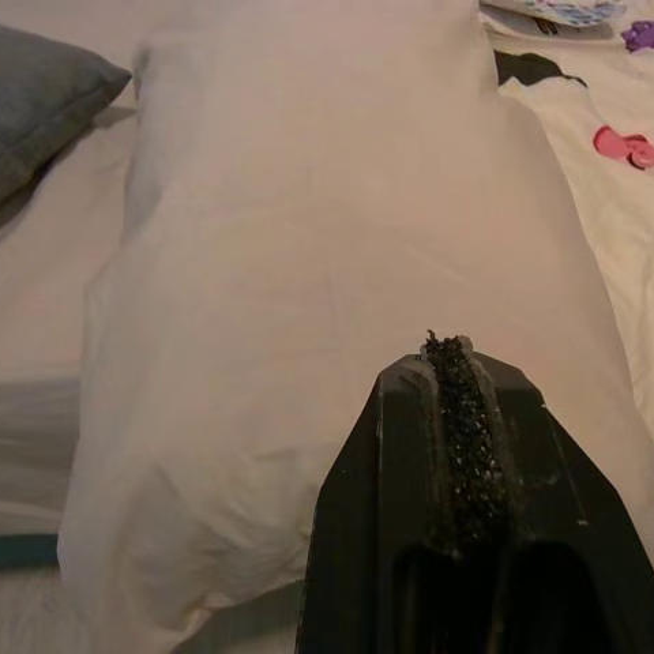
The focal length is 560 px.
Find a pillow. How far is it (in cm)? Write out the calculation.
Pixel: (342, 194)
Opposite edges: (87, 340), (598, 271)
Size in the image = sqrt((598 - 87)^2 + (340 - 271)^2) = 516 px
Physical size: about 34.6 cm
Distance from the camera = focal length * physical size / size in the image = 560 * 34.6 / 516 = 37.6 cm
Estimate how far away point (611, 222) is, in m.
0.495
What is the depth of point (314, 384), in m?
0.310
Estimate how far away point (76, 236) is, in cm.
50.5
